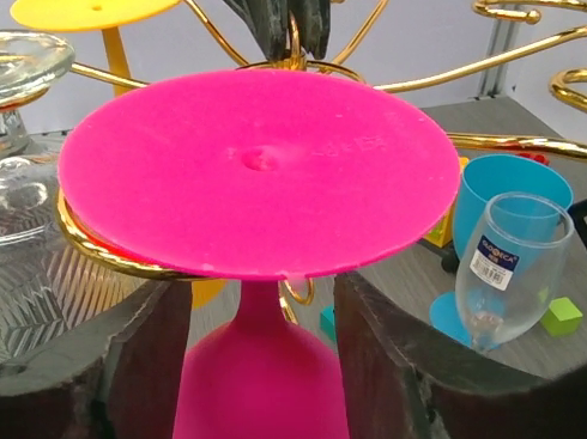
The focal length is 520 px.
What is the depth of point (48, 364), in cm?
7.7
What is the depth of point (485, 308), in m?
0.319
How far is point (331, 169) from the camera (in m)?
0.107
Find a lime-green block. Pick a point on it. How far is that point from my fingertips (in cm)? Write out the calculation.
Where the fingertips would meet: pixel (257, 275), depth ≈ 14.9 cm
Lime-green block: pixel (560, 322), depth ≈ 47.9 cm
Forward = object depth - fingertip depth = 47.9 - 14.9 = 33.0 cm
Right of the fingertips ≈ 27.4 cm
Down from the fingertips ≈ 8.1 cm
Total distance = √(forward² + right² + down²) = √(33.0² + 27.4² + 8.1²) = 43.7 cm
